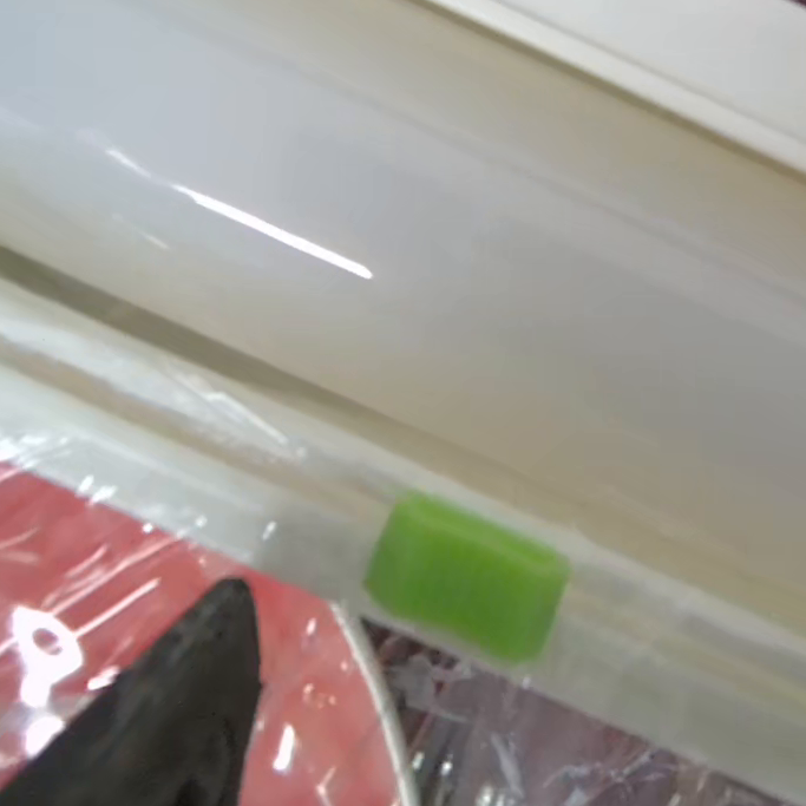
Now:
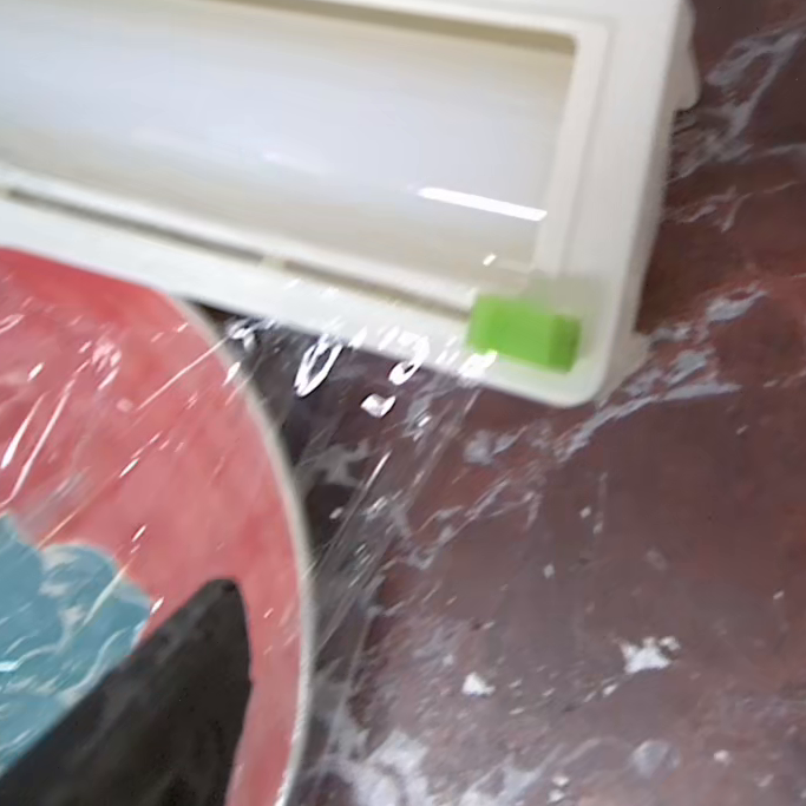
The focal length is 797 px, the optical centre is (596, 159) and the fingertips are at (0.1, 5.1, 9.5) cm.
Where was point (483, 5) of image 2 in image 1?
out of view
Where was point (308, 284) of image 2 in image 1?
[681, 664]
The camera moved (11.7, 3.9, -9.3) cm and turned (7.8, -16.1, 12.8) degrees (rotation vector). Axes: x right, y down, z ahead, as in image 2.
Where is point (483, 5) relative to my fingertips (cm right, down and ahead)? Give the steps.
In image 1: out of view, so can't triangulate
Depth ≈ 18.1 cm
Right of the camera ≈ -2.6 cm
Down from the camera ≈ -3.3 cm
From the fingertips = (right, down, depth) − fingertips = (-2.6, -3.3, 18.1) − (0.1, 5.1, 9.5) = (-2.7, -8.4, 8.6) cm
Between the fingers? no
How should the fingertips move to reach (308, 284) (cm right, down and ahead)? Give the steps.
In image 1: (681, 664)
Lens distortion: small
With the camera's turn undone = (681, 664) rotated by (-7.8, 16.1, -12.8) degrees = (1096, 828)
Shift in x = 1096 − 308 = 788 px
Pixels from centre = 1096 − 596 = 500 px
Depth = (focal length × move right − pixels from centre × move ahead) / shift = (797 × 11.7 − 500 × (-9.3)) / 788 = (9324.9 − (-4650)) / 788 = 13974.9 / 788 = 17.7 cm
Right of the camera ≈ -6.4 cm
Down from the camera ≈ 2.6 cm
From the fingertips = (right, down, depth) − fingertips = (-6.4, 2.6, 17.7) − (0.1, 5.1, 9.5) = (-6.5, -2.5, 8.2) cm
Between the fingers? no
